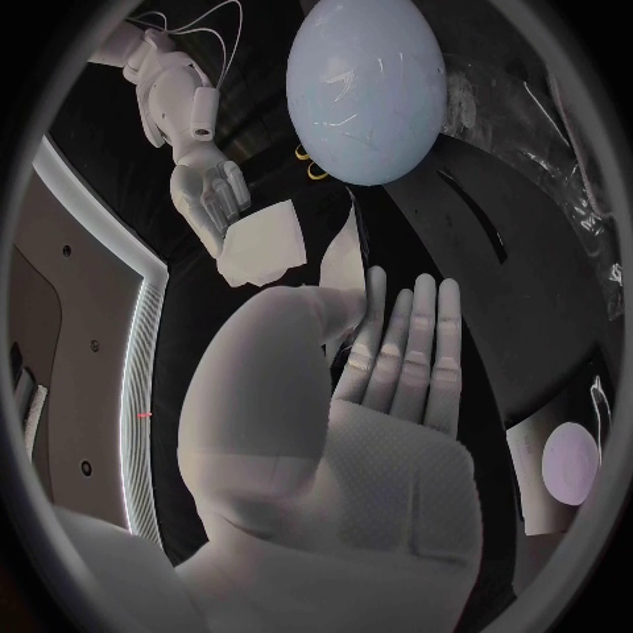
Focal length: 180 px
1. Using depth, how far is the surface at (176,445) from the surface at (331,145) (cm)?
125.0
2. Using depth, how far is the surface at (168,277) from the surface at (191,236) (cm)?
38.1
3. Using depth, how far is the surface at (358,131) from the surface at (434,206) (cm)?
19.6
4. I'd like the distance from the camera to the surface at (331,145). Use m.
0.151
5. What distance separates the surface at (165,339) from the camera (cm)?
100.4
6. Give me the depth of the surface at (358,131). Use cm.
12.8
